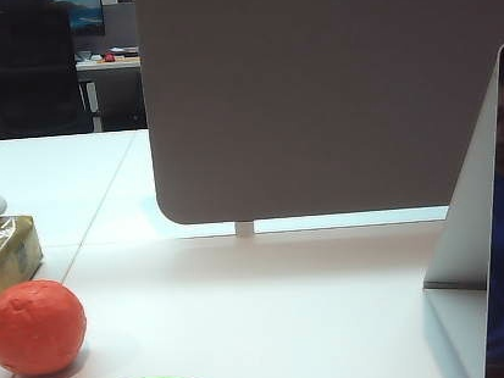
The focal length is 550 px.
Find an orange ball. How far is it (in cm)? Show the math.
Pixel: (36, 323)
Edge pixels: (35, 281), (35, 374)
Apparent span = 374 − 281 = 93 px
True span ≈ 6.8 cm
Depth = focal length × true span / apparent span = 550 × 6.8 / 93 = 40.2 cm
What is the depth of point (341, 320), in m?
0.47
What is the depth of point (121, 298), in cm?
53.6
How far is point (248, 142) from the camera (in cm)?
60.8
